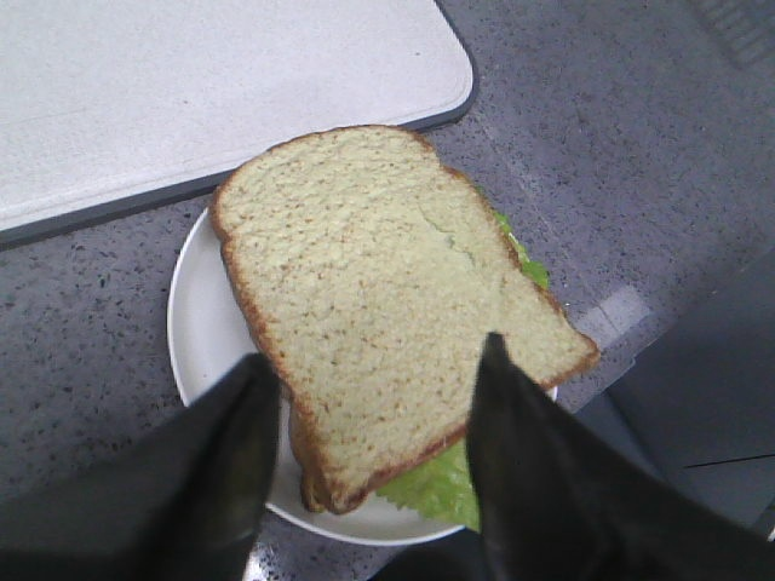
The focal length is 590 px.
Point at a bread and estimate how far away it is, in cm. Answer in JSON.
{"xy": [372, 265], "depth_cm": 23.0}
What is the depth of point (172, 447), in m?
0.080
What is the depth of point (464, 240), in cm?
24.2
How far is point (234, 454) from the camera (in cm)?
8.9
